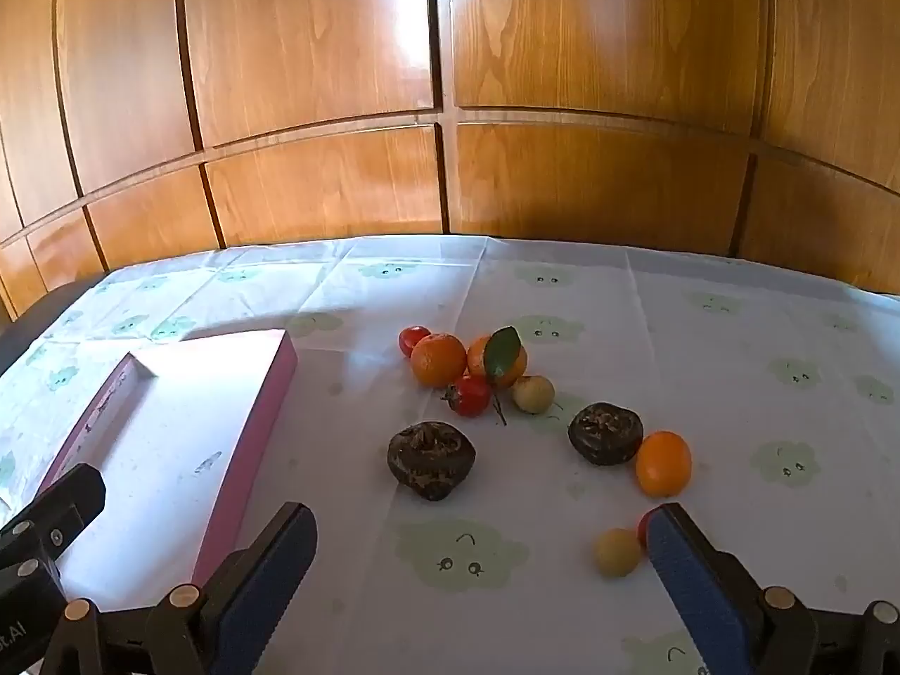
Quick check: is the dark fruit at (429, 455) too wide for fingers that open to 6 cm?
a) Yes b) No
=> b) No
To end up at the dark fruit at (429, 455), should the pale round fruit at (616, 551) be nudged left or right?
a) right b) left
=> b) left
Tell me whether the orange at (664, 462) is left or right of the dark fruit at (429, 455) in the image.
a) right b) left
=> a) right
